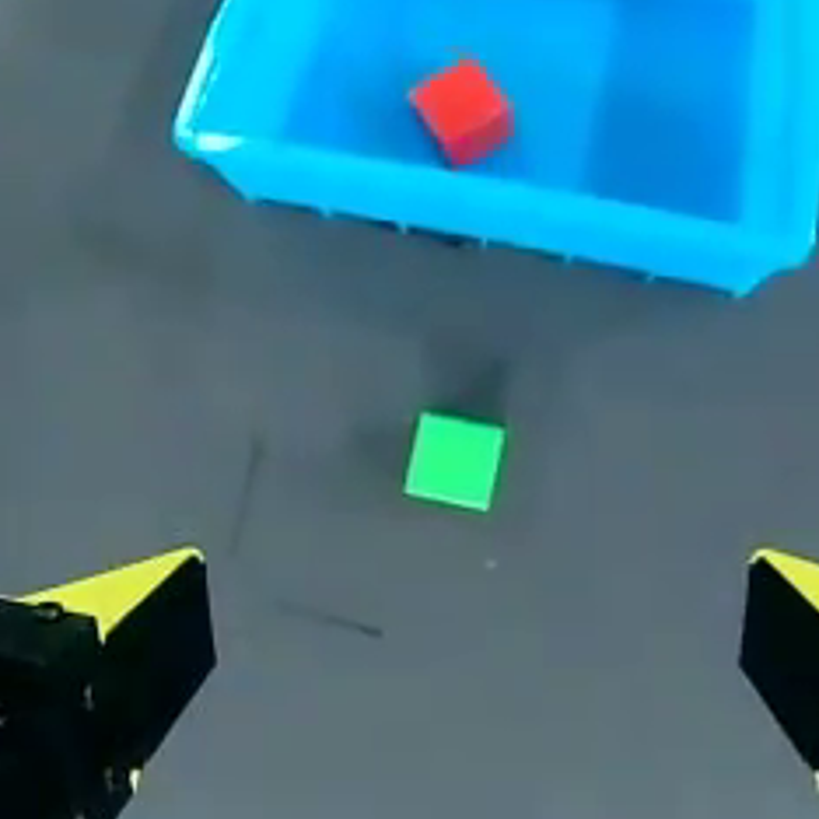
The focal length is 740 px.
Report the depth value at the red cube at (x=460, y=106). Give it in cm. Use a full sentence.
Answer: The camera is separated from the red cube at (x=460, y=106) by 28.3 cm.
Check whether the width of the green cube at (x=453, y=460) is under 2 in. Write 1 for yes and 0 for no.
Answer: 1
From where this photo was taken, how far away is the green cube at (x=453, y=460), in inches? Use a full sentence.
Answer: From the viewpoint of this photo, the green cube at (x=453, y=460) is 10.2 in away.
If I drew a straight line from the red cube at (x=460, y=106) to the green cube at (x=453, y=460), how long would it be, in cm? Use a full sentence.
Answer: The segment joining the red cube at (x=460, y=106) and the green cube at (x=453, y=460) has a length of 13.5 cm.
